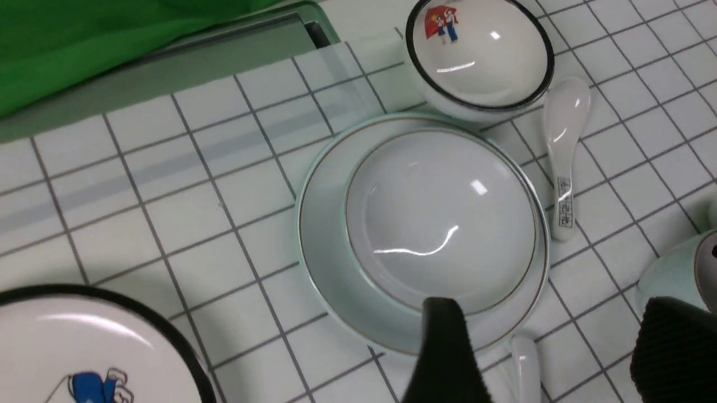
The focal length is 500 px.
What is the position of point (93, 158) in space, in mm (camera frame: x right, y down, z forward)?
(-172, -32, 329)

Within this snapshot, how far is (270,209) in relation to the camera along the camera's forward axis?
34.1 cm

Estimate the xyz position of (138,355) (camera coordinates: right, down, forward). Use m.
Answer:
(-0.125, 0.083, 0.287)

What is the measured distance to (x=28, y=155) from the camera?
12.65 inches

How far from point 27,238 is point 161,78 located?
134mm

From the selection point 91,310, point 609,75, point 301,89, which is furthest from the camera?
point 609,75

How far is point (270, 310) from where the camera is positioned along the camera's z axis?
32.1 centimetres

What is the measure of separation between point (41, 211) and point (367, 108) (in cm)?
22.7

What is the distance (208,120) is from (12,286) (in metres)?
0.157

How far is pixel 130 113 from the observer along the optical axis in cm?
34.3

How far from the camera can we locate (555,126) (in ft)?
1.345

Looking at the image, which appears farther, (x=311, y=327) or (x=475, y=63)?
(x=475, y=63)

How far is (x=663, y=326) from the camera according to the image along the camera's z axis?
108mm

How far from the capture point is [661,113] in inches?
18.48

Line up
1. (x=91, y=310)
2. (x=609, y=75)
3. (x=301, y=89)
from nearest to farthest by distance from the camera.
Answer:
(x=91, y=310)
(x=301, y=89)
(x=609, y=75)

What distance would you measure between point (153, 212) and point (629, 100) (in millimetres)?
419

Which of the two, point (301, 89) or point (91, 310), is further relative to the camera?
point (301, 89)

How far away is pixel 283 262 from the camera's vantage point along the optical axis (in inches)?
13.07

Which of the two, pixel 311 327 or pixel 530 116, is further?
pixel 530 116

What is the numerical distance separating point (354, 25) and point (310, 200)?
15.9 centimetres

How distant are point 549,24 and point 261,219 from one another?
1.110 ft

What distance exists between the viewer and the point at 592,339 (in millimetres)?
373

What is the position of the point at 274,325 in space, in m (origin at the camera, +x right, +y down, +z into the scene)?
(-0.054, 0.074, 0.319)
